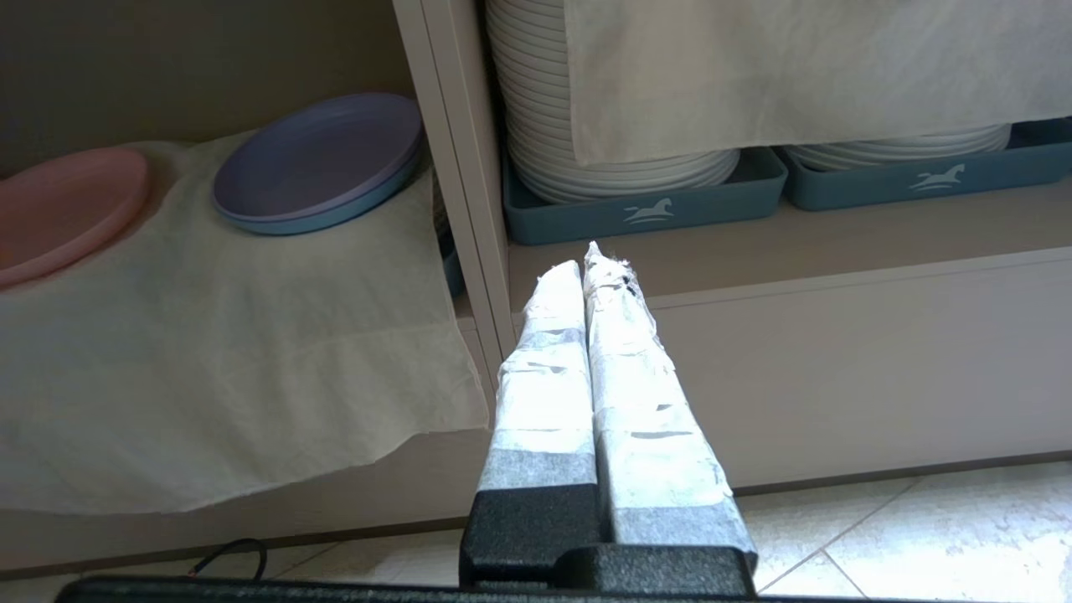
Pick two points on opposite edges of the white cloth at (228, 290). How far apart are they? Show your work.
True size ~ 35.3 cm
Edge pixels: (215, 141), (246, 493)
Size in the image = sqrt((246 - 215)**2 + (493 - 141)**2) = 353 px
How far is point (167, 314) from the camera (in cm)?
43.2
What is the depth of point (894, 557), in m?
0.609
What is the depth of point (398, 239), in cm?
42.8
